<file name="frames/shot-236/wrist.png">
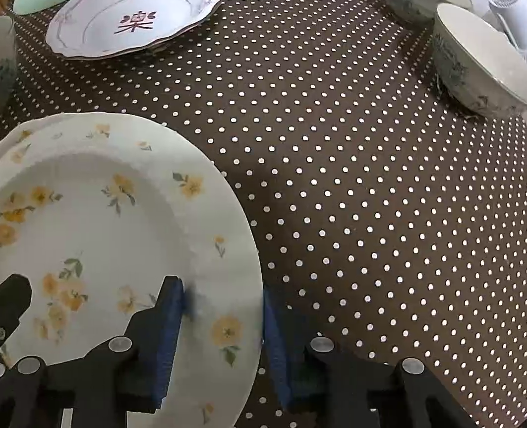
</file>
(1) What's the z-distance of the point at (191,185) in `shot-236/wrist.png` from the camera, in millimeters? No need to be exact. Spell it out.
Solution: One hundred thirty-four millimetres.
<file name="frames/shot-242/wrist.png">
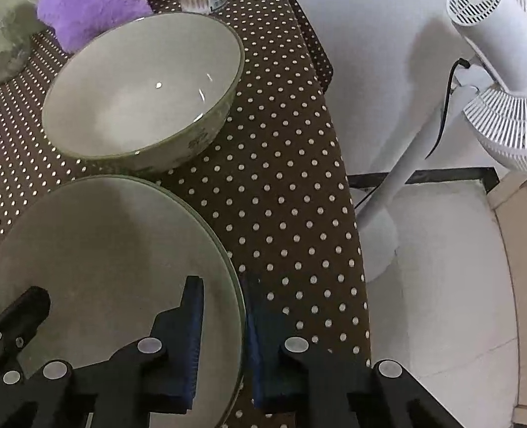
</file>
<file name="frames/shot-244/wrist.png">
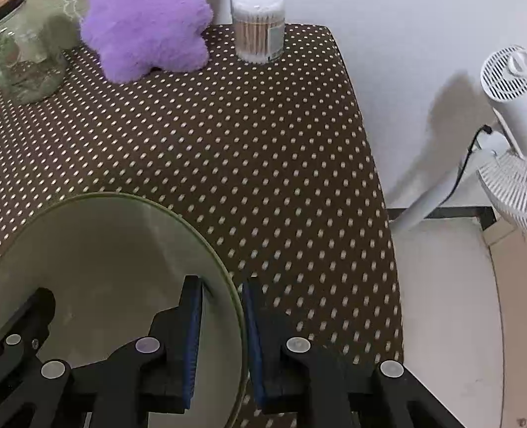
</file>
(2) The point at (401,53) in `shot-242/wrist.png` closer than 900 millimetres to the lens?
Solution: Yep.
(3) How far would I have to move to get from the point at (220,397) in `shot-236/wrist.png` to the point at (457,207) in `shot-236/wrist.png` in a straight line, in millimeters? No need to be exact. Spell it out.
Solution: Two hundred eight millimetres.
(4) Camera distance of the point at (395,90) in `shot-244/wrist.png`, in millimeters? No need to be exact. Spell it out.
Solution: Four hundred seventy-four millimetres.
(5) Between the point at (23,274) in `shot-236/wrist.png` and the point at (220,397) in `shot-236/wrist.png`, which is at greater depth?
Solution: The point at (23,274) in `shot-236/wrist.png`.
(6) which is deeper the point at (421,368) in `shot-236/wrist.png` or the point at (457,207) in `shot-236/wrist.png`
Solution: The point at (457,207) in `shot-236/wrist.png`.
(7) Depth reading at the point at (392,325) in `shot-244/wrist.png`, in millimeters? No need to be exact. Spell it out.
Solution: One hundred ninety-six millimetres.
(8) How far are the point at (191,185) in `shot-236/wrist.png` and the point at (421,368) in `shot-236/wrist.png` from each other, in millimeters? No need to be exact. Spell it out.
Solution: One hundred fifteen millimetres.
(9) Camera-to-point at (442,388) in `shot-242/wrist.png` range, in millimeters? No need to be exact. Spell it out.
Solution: Seven hundred twenty-six millimetres.
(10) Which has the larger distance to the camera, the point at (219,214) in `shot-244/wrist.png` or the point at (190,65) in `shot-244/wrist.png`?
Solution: The point at (190,65) in `shot-244/wrist.png`.
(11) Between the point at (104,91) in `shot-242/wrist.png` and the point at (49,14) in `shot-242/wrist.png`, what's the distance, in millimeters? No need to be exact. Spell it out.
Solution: One hundred seventy-nine millimetres.
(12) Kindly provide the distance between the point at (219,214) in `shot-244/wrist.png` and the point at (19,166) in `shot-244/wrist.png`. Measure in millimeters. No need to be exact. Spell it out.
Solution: Two hundred twenty millimetres.
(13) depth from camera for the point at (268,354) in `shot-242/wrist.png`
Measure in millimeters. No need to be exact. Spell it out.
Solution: Seventy-eight millimetres.
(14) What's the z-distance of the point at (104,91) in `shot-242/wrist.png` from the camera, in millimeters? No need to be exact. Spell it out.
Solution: One hundred seventy-six millimetres.
